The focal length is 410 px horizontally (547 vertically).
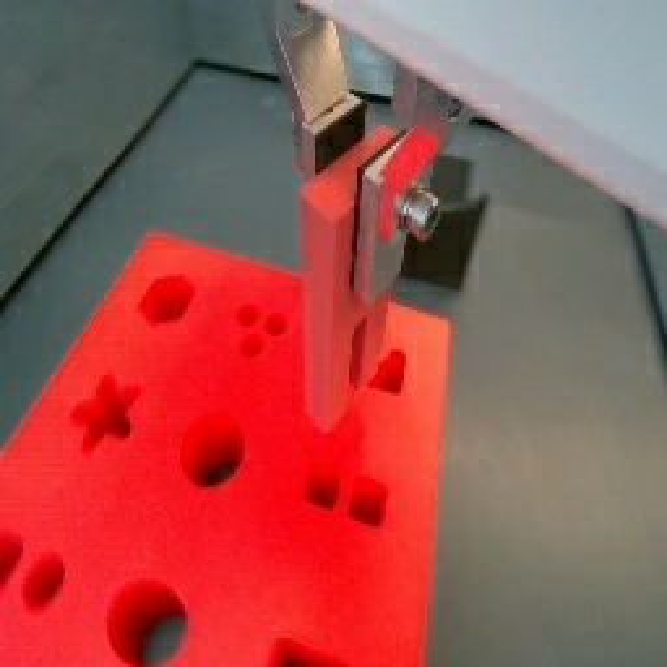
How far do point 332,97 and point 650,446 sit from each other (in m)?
0.310

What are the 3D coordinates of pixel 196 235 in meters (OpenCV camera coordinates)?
(-0.122, -0.072, 0.387)

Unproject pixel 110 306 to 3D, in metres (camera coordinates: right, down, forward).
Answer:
(-0.145, -0.015, 0.273)

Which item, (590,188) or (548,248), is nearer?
(548,248)

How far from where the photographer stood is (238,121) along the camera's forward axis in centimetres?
49.1

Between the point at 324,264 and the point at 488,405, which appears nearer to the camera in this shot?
the point at 324,264

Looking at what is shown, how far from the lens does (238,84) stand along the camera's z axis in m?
0.535

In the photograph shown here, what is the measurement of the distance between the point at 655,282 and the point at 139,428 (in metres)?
0.433

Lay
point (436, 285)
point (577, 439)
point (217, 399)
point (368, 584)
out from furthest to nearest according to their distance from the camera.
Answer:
point (436, 285) → point (577, 439) → point (217, 399) → point (368, 584)

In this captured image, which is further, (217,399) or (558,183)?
(558,183)

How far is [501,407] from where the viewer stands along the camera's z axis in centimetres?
30.5

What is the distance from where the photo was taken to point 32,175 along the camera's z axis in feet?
1.150

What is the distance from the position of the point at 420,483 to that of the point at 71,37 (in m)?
0.408

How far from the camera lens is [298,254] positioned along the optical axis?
0.381 m

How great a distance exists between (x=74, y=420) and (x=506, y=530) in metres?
0.269

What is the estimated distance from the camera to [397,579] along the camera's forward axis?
0.644ft

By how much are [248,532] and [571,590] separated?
19.5 cm

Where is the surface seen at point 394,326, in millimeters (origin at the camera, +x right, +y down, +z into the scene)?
(46, -5, 274)

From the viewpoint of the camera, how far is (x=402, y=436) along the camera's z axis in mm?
234

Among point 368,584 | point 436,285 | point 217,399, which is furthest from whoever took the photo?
point 436,285

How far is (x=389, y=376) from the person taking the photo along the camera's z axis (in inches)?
10.72

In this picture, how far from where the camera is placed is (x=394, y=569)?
198 millimetres

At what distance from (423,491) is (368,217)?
0.141m
